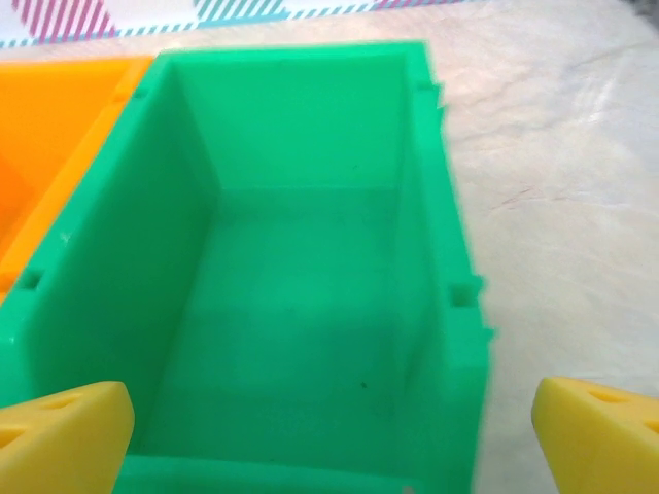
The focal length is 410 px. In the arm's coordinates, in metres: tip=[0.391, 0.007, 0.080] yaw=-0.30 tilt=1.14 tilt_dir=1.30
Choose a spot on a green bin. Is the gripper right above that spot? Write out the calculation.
Green bin: at (252, 261)
Spot straight below the gripper: (343, 462)
Error right in the picture ≈ -0.043 m
Error up in the picture ≈ 0.090 m
Picture right, in the arm's axes = (cos(yaw), sin(yaw)) = (cos(-0.30), sin(-0.30)) = (0.955, -0.296)
Picture up, in the arm's axes = (-sin(yaw), cos(yaw)) = (0.296, 0.955)
Move = error right × picture right + error up × picture up = -0.043 × (0.955, -0.296) + 0.090 × (0.296, 0.955) = (-0.014, 0.099) m
New position = tip + move = (0.391, 0.007) + (-0.014, 0.099) = (0.377, 0.106) m
Length of the move = √((-0.014)² + 0.099²) = 0.100 m
Lined up (within 0.02 m)? 0.100 ≥ 0.02, so no
